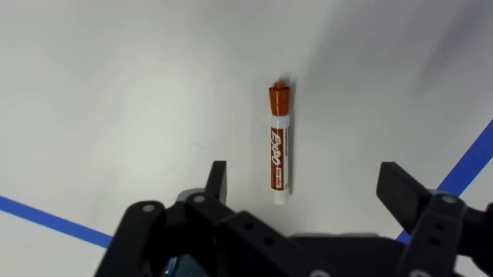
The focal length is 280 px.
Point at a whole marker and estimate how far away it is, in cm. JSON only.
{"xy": [278, 154], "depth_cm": 26.9}
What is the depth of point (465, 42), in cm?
22.5
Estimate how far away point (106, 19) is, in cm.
24.4
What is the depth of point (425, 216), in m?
0.10
